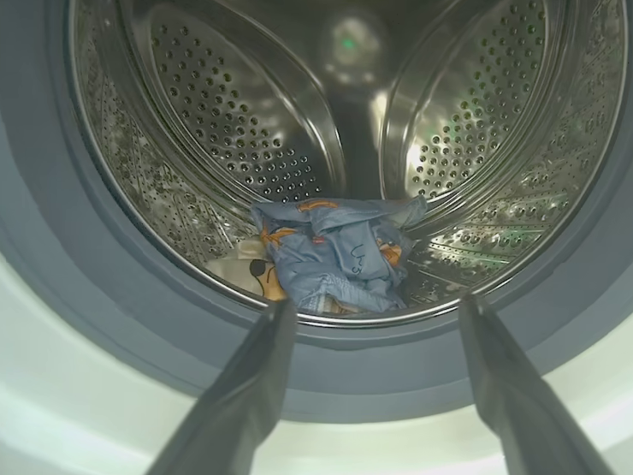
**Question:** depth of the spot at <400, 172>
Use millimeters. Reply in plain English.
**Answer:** That's 520 millimetres.

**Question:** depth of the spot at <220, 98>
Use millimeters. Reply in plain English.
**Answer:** That's 528 millimetres.

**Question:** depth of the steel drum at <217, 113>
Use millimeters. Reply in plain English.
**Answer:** That's 538 millimetres.

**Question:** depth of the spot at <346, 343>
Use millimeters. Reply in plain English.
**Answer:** That's 289 millimetres.

